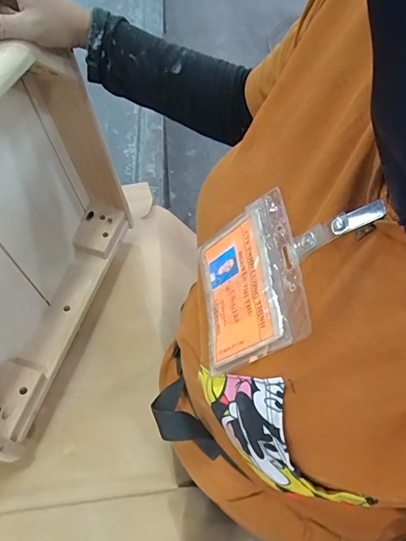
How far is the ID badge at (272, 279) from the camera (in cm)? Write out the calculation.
Edge pixels: (381, 200), (212, 374)
Physical span ≈ 14.6 cm
Span in pixels = √((381 - 212)² + (374 - 200)²) = 243 px
Focal length ≈ 410 px
Depth = focal length × physical span / span in pixels = 410 × 14.6 / 243 = 24.6 cm
